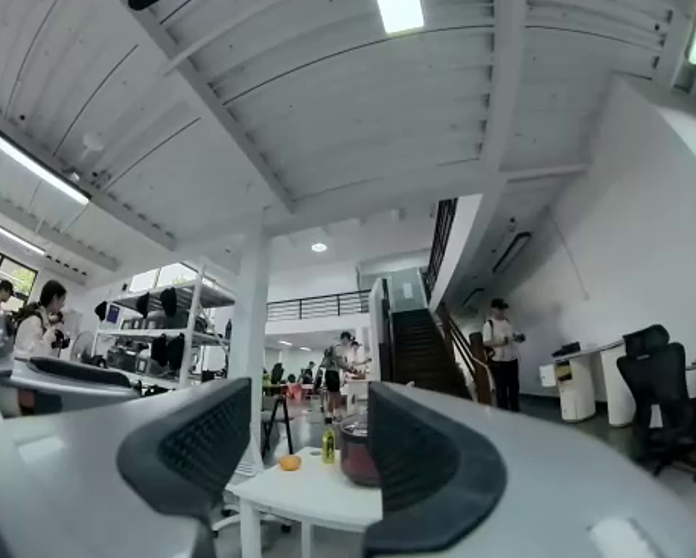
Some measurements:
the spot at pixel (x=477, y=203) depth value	223.9 centimeters
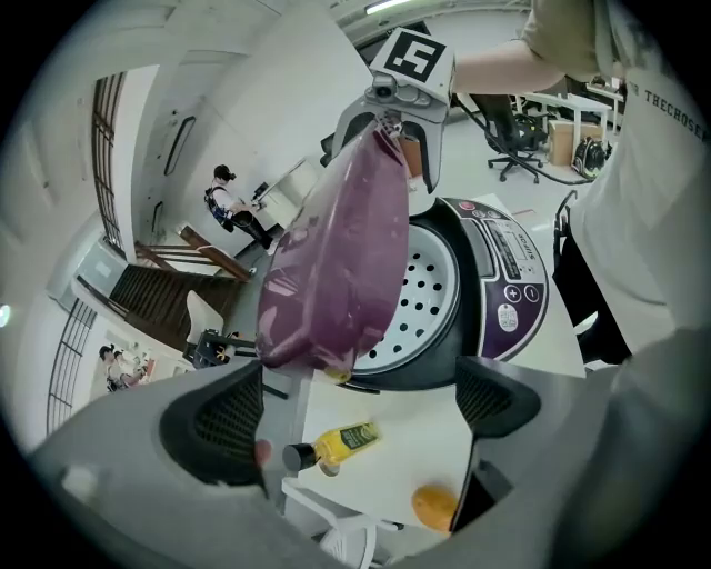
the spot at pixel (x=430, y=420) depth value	23.4 centimeters
